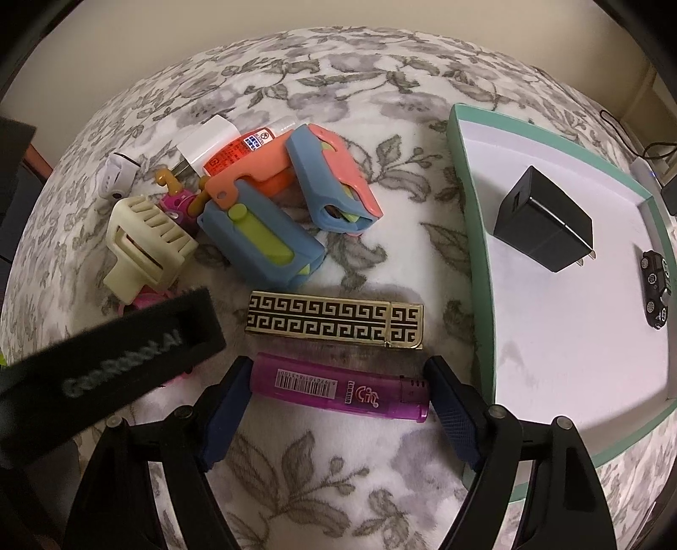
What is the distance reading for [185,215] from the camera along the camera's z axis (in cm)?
13.0

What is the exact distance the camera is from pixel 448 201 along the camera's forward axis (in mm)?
139

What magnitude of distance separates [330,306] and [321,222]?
39mm

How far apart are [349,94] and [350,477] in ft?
0.885

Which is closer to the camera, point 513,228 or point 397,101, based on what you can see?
point 513,228

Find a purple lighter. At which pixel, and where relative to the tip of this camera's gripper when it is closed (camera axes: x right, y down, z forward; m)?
(339, 386), offset (0.000, 0.003, -0.028)

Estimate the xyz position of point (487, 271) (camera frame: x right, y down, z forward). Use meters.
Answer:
(0.063, -0.008, 0.096)

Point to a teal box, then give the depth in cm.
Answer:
[460, 177], 12.7 cm

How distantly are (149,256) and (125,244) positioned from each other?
0.058ft

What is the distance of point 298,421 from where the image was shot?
0.363ft

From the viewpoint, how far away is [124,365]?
0.156 feet

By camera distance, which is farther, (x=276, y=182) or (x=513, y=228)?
(x=276, y=182)

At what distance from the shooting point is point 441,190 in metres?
0.142

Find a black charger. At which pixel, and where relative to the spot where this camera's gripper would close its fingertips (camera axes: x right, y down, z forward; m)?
[543,224], offset (0.100, -0.069, -0.035)

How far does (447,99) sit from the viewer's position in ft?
0.560

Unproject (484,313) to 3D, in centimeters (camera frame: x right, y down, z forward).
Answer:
(6.4, 1.0, 10.0)

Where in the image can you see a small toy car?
[656,290]

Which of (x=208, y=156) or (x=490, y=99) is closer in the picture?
(x=208, y=156)

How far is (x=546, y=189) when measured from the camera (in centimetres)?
9.1

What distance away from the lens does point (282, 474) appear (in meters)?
0.102

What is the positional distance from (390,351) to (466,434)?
56 millimetres
